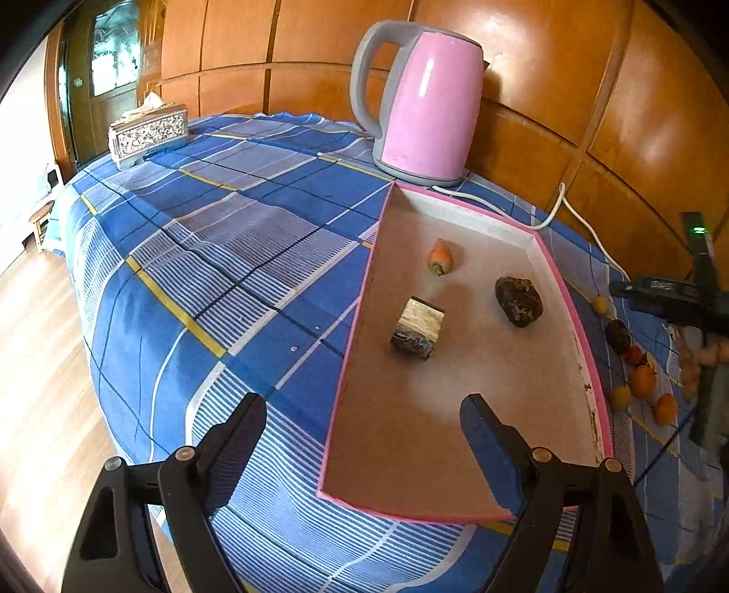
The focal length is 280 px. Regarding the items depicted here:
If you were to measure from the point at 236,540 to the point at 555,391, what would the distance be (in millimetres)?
239

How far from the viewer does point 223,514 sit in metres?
0.12

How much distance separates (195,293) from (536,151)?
55.7 cm

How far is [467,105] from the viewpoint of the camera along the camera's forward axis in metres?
0.27

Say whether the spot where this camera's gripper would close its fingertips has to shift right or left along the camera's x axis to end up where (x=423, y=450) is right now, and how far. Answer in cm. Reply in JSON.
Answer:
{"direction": "right", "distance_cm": 3.3}

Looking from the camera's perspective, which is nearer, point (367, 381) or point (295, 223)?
point (367, 381)

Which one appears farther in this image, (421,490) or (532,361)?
(532,361)

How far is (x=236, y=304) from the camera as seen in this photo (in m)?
0.17

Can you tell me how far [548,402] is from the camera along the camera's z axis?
0.537 ft

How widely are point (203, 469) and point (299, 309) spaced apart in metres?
0.13

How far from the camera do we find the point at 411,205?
0.29 metres

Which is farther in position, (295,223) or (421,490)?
(295,223)

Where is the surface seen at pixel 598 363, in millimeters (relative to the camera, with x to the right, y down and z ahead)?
(245, 47, 211)

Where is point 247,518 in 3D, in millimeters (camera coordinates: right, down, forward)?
(-65, 114, 119)

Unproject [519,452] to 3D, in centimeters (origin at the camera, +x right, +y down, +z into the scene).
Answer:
(4.8, 4.1, 6.9)

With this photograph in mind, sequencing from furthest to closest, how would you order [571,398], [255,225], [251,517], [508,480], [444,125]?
[444,125], [255,225], [571,398], [251,517], [508,480]

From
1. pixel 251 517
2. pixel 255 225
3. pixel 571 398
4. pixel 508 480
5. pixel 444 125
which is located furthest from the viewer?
pixel 444 125

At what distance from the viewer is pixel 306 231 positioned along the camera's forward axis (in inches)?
9.54

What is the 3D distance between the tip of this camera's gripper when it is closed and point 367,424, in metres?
0.02

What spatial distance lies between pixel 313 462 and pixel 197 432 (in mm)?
72

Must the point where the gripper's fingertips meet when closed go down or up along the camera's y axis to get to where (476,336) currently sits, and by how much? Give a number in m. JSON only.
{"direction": "up", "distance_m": 0.021}

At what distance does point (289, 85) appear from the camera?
1.664 ft

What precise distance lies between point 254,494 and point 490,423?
0.420ft

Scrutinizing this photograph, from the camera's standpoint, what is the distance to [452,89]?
9.87 inches

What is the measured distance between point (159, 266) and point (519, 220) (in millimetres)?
454

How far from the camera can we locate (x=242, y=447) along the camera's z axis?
8.4 cm

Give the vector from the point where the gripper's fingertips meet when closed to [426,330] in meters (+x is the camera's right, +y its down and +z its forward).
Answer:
(0.036, -0.028, 0.021)
